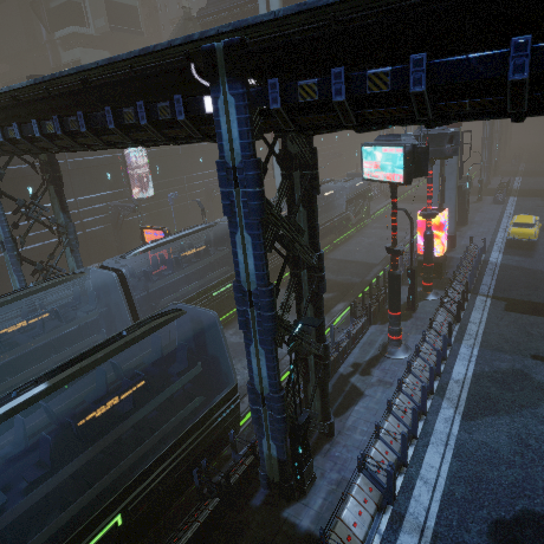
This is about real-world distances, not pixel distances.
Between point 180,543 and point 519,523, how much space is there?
8658 millimetres

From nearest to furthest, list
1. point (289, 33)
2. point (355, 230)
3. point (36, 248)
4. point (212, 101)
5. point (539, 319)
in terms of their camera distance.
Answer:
point (289, 33)
point (212, 101)
point (539, 319)
point (36, 248)
point (355, 230)

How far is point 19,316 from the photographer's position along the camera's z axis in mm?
25589

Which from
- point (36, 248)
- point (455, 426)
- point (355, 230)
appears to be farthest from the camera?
point (355, 230)

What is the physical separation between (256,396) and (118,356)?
9.15 m

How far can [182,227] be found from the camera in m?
42.2

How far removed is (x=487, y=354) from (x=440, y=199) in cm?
1471

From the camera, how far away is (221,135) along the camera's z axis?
319 inches

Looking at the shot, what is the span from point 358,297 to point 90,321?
15641 millimetres

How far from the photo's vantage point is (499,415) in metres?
13.4

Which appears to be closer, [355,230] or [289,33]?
[289,33]

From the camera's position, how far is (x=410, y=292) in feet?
66.5

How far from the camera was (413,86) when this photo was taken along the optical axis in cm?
554

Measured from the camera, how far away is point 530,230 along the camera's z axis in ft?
85.6

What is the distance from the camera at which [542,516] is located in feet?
33.5

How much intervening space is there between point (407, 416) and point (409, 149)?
9.25m

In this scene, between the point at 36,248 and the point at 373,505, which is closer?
the point at 373,505

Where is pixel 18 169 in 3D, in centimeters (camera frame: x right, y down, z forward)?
(-1867, -767, 2824)

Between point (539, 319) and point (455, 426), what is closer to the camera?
point (455, 426)

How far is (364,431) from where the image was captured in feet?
44.4

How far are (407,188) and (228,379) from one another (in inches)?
1963

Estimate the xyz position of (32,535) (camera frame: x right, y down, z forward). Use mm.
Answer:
(-5781, 6320, 10085)

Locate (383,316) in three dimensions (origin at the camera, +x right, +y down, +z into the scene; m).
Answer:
(6.09, 2.33, 20.54)
